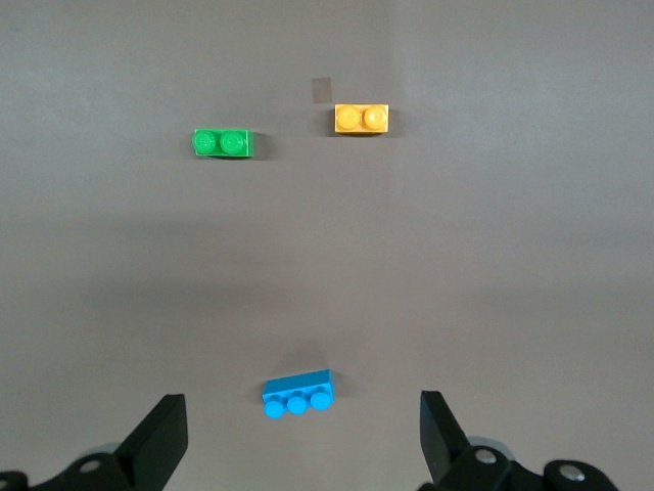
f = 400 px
open gripper how much for the blue three-stud brick at column 297, row 393, in inches? Tell me briefly. My estimate is 2.1in.
How long is the blue three-stud brick at column 297, row 393 physically, in inches? Tell me briefly. Maybe 3.9in.
nearer the camera? the green two-stud brick at column 223, row 141 or the blue three-stud brick at column 297, row 393
Tell me briefly. The green two-stud brick, it seems.
